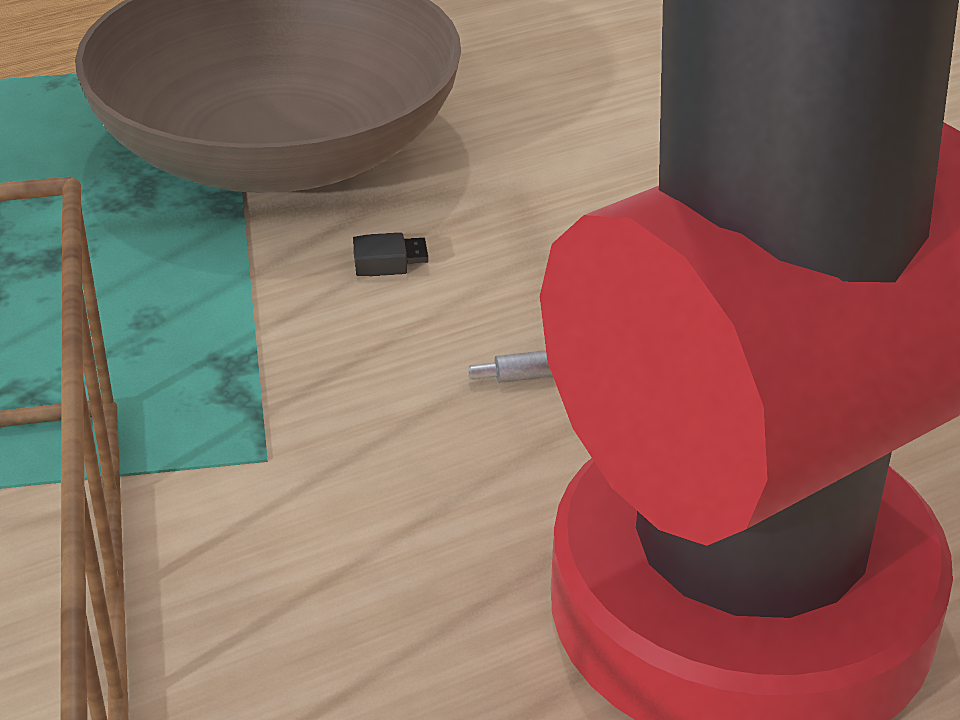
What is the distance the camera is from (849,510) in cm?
46.5

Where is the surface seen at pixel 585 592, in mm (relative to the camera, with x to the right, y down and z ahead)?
(31, 69, 493)

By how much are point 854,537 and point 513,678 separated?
0.11m

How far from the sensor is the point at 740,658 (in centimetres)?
47.2

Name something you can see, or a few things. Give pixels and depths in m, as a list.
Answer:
- bowl (268, 85): 0.785 m

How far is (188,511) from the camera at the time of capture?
1.861 feet

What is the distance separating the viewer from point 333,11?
79.1 centimetres

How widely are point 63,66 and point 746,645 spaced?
2275 mm

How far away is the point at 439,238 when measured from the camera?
0.70m

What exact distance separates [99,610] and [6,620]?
74 mm

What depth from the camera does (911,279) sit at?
42.3 centimetres

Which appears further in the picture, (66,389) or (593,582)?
(593,582)

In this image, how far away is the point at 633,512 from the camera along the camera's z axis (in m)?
0.52

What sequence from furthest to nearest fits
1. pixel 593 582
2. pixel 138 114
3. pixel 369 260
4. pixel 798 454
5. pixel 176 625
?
1. pixel 138 114
2. pixel 369 260
3. pixel 176 625
4. pixel 593 582
5. pixel 798 454

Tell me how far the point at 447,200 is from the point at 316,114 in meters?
0.09

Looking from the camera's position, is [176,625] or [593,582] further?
[176,625]

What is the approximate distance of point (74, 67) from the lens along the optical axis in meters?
2.56

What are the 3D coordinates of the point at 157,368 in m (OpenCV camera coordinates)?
(-0.121, 0.003, 0.626)
